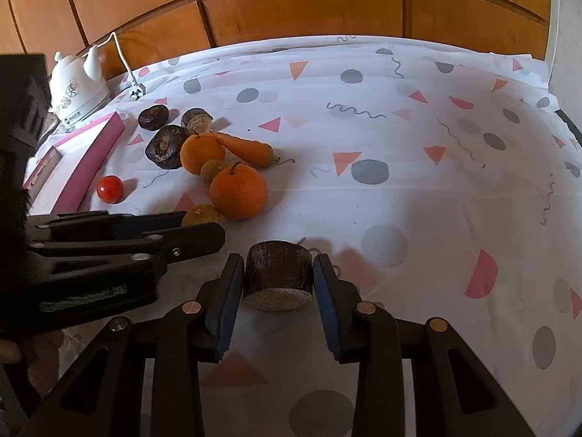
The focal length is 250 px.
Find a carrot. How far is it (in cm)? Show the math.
Pixel: (259, 155)
Edges: (219, 142), (278, 161)
Span in pixels = sqrt((278 - 219)^2 + (161 - 142)^2) = 62 px
Actual span: about 5.4 cm
Distance = focal length * actual span / span in pixels = 250 * 5.4 / 62 = 21.8 cm
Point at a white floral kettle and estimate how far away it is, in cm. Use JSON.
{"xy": [80, 91], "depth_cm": 38.7}
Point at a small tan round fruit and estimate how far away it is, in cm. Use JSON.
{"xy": [205, 213], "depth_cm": 16.1}
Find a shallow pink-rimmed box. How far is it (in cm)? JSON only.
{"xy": [80, 147], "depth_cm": 32.3}
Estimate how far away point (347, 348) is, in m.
0.063
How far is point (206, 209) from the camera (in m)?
0.163
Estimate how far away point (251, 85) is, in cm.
32.7
